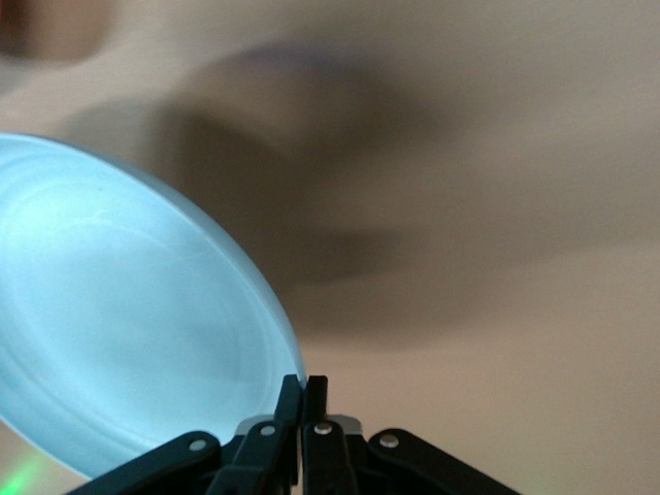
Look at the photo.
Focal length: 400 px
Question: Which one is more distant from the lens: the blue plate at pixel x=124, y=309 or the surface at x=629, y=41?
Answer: blue plate at pixel x=124, y=309

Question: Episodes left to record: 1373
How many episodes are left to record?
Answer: There are 1373 episodes left to record.

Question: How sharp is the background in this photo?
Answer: The background is blurry, with soft shadows and little detail.

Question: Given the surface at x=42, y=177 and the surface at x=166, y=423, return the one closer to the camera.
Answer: surface at x=42, y=177

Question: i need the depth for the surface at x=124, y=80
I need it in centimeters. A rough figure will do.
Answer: 20

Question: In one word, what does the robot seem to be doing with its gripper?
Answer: Grasping

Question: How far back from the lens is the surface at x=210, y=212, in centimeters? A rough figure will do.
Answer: 24

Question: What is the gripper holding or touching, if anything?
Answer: The gripper's closed tips are at the rim of a round, light blue dish, and seem to be gripping it.

